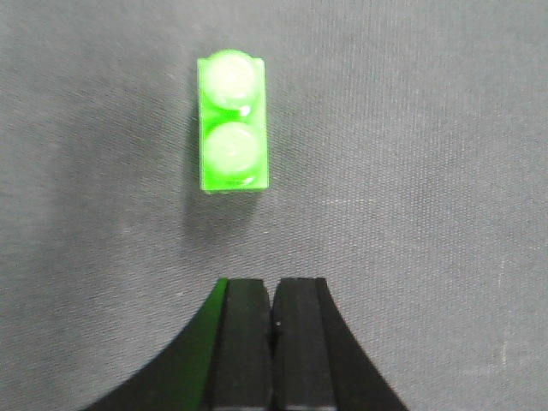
[request] How far from the camera would you say the spot at (533, 338) is? (Unit: inches) No need to be exact. Return JSON.
[reply] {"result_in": 9}
[request] Find the depth of the spot at (435, 307). (Unit: inches) No need to be exact. Return JSON.
[reply] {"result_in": 9}
[request] what depth is the spot at (390, 318) at
(Unit: inches) No need to be exact. Return JSON.
[reply] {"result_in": 9}
[request] how far the spot at (408, 228) from the spot at (14, 293)
(Unit: inches) No need to be exact. Return JSON.
[reply] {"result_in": 8}
